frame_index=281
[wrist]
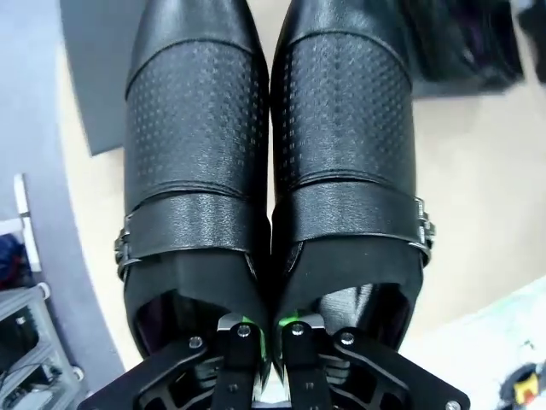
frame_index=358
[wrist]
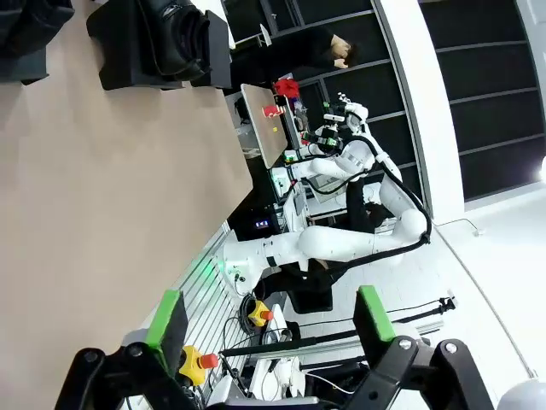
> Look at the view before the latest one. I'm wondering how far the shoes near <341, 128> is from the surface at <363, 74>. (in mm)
~29 mm
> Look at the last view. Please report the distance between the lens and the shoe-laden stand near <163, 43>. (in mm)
~441 mm
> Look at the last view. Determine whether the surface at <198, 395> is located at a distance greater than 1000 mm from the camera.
no
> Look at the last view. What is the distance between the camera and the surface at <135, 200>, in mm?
~502 mm
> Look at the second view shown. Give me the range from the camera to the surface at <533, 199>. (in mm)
~3609 mm
